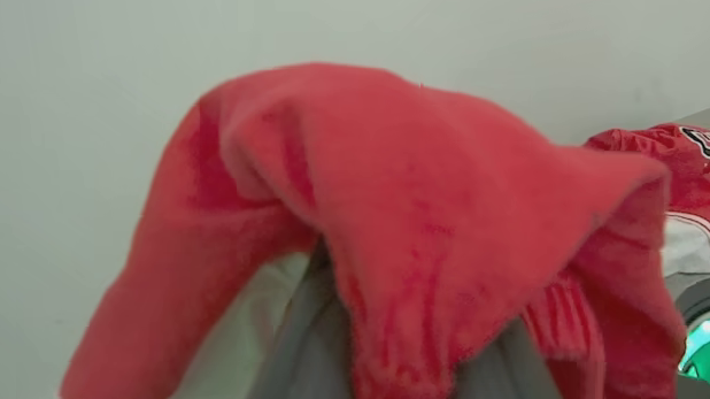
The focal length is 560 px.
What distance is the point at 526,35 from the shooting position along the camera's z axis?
3.013 feet

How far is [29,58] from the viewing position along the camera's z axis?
1.704 ft

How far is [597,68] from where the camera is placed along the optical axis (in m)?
1.08

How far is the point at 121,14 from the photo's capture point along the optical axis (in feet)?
1.80

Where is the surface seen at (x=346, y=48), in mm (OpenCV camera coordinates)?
(-11, -199, 724)

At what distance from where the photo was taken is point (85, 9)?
52.9cm

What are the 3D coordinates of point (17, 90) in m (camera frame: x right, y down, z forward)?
(-0.316, -0.102, 0.526)

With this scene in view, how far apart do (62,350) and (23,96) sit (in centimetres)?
30.6

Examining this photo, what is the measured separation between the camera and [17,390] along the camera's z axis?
0.66 meters

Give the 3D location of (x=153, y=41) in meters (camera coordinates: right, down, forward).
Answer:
(-0.210, -0.164, 0.579)

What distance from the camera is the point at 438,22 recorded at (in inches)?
31.34

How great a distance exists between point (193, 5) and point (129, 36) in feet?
0.24

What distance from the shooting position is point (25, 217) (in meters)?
0.58

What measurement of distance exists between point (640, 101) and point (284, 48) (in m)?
0.94

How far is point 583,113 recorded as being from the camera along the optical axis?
1120 millimetres
